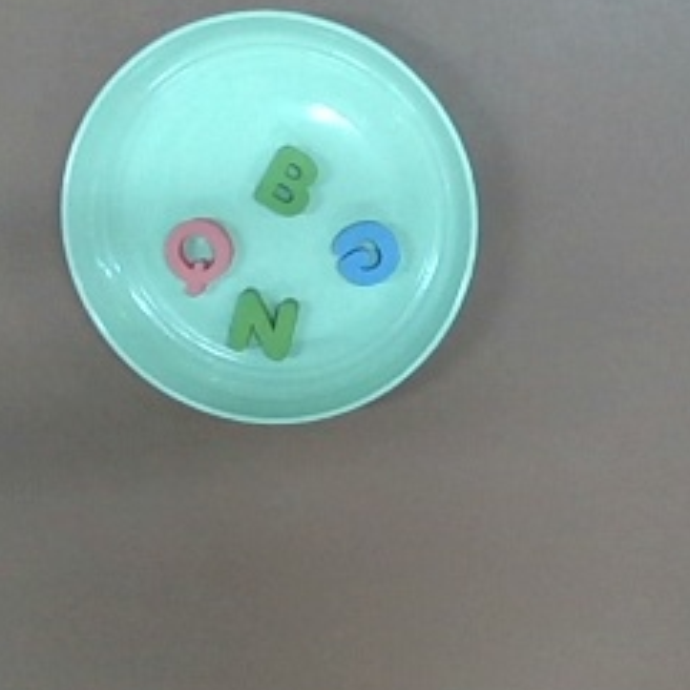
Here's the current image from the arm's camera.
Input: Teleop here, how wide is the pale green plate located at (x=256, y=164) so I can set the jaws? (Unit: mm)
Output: It's about 196 millimeters across.
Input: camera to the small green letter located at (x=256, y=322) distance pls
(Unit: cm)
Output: Around 55.6 centimeters.
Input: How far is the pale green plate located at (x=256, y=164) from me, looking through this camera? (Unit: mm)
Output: Approximately 544 millimeters.
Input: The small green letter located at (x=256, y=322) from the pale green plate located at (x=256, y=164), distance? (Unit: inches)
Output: I'd say 3.1 inches.
